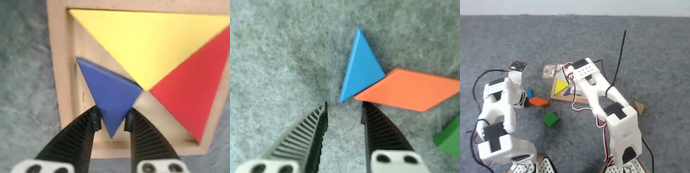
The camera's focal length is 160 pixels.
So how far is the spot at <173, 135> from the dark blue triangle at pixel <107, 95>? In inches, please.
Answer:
3.0 inches
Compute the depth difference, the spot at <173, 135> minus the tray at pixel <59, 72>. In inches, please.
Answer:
1.6 inches
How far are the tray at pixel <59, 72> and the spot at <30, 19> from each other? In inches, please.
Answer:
1.4 inches
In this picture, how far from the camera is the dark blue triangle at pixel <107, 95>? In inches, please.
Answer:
4.6 inches
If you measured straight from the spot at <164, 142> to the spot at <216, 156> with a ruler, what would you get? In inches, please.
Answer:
4.9 inches
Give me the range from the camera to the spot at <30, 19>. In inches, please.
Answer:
4.1 inches
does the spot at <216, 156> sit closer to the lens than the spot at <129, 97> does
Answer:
no
